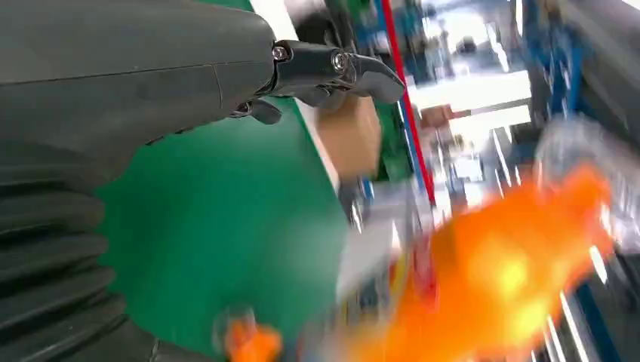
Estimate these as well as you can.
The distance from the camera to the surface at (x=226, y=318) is 18.8 inches.
